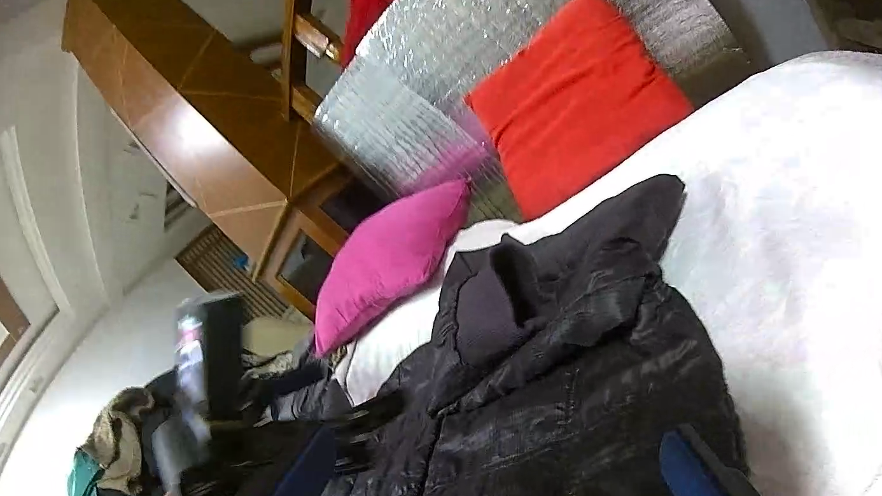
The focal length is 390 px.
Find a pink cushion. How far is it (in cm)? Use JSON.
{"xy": [392, 255], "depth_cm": 65.0}
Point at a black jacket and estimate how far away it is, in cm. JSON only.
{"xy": [551, 484], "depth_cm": 19.3}
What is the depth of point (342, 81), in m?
0.833
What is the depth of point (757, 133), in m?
0.289
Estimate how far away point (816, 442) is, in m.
0.114
